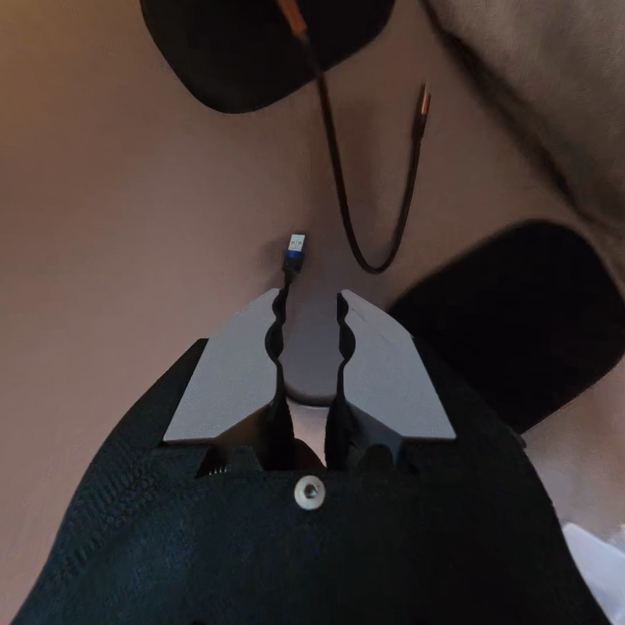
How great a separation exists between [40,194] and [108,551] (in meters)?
0.251

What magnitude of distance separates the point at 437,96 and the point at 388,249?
0.436ft

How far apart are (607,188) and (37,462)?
43.9cm

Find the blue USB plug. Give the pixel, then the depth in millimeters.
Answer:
(296,249), 192 millimeters

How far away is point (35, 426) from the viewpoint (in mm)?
179

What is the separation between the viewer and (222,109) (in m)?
0.196

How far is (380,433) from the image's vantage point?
2.56 inches

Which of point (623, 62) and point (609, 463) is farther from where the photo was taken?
point (609, 463)

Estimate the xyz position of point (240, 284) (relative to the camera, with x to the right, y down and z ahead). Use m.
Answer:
(-0.054, -0.020, 0.195)

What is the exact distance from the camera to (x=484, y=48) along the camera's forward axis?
0.640 ft

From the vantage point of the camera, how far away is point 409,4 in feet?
0.701

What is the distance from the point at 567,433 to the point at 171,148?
0.375m

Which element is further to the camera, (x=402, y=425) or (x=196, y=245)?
(x=196, y=245)

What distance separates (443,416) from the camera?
67mm

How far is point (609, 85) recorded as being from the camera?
0.155 metres

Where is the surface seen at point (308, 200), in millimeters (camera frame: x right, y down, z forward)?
(-3, -86, 201)

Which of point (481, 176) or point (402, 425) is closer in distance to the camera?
point (402, 425)

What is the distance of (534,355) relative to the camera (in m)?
0.186
